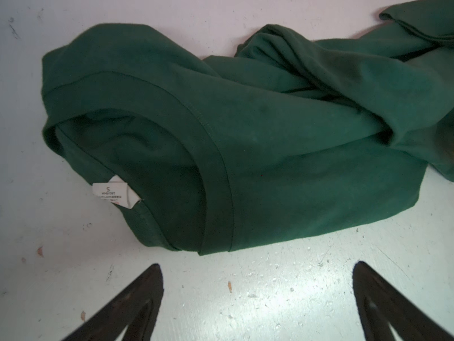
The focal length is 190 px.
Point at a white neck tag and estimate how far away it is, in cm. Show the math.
Position in the image: (113, 195)
Edge pixels: (109, 201), (124, 181)
Span in the image = sqrt((124 - 109)^2 + (201 - 181)^2) = 25 px
Physical span: about 1.8 cm
Depth = focal length * physical span / span in the image = 190 * 1.8 / 25 = 13.7 cm
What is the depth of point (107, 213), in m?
0.17
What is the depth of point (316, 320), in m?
0.19
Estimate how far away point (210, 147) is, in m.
0.15
